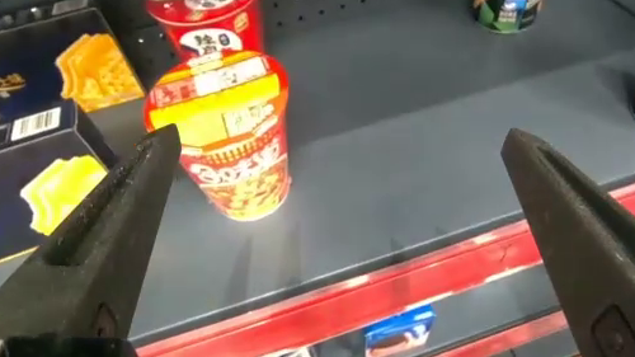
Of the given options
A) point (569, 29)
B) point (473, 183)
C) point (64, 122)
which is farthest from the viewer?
point (569, 29)

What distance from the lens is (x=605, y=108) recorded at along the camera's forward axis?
37.7 centimetres

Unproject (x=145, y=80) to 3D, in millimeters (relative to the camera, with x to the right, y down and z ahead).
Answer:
(-181, -103, 435)

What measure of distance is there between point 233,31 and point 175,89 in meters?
0.09

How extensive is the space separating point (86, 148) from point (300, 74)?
0.725ft

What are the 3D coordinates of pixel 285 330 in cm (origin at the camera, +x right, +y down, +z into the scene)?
(-2.3, 10.7, 29.8)

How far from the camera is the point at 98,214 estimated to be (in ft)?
0.28

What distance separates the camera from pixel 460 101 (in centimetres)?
38.9

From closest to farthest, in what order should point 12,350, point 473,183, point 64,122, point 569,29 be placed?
1. point 12,350
2. point 64,122
3. point 473,183
4. point 569,29

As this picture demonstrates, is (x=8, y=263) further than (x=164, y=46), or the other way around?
(x=164, y=46)

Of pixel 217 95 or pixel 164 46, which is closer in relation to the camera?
pixel 217 95

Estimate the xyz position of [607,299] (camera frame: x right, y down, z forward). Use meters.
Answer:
(0.056, 0.023, 0.083)

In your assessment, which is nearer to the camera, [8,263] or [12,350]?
[12,350]

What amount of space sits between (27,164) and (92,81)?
155 mm

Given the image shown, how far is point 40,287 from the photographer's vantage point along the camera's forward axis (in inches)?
2.77

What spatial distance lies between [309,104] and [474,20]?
0.21 m

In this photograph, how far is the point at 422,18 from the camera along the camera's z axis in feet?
1.53

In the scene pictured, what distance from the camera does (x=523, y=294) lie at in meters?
0.69

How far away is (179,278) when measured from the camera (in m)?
0.30

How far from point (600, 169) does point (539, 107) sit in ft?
0.25

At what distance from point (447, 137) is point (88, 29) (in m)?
0.32

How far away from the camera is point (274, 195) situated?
0.32 m

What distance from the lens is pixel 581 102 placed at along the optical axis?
1.255 ft
